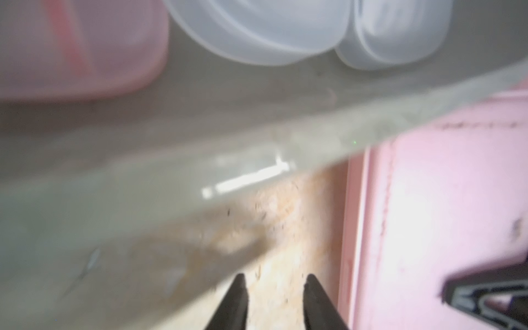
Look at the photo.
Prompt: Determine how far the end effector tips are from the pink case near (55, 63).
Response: About 0.111 meters.

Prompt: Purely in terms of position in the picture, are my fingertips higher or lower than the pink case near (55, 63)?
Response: Lower.

